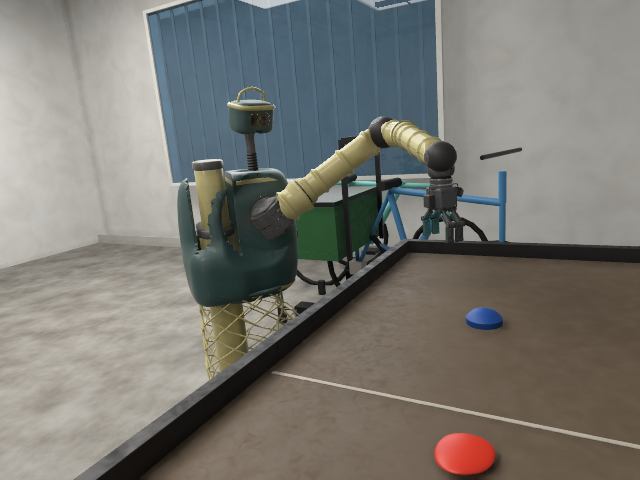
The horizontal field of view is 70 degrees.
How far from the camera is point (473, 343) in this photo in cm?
108.0

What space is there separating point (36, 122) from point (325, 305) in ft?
20.77

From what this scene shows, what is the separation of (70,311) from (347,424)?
382.0cm

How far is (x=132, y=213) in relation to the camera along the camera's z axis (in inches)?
264.20

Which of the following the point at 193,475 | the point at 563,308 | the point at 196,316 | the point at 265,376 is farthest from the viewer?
the point at 196,316

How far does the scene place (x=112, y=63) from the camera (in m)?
6.19

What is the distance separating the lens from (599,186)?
3.87 meters

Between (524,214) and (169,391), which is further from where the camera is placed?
(524,214)

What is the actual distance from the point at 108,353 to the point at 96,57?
489.7 centimetres

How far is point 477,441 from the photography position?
72.1cm

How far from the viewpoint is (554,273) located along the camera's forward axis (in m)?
1.51

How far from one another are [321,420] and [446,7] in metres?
4.20

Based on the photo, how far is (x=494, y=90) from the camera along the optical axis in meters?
4.08

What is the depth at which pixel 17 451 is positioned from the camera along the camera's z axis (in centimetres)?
210.1

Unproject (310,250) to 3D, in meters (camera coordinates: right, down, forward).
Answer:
(-0.062, 0.068, 2.986)

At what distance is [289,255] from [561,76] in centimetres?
321.7

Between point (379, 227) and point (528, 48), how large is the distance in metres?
2.06

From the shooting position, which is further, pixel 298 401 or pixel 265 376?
pixel 265 376

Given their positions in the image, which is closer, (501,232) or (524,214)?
(501,232)

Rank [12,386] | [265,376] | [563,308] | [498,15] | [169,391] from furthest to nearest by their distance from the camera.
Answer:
[498,15], [12,386], [169,391], [563,308], [265,376]

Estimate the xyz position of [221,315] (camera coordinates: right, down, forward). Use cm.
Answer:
(-38.7, 29.7, 181.1)

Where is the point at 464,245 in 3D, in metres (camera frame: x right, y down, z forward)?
(0.563, 0.021, 1.796)

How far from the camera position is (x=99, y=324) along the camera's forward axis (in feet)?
11.75
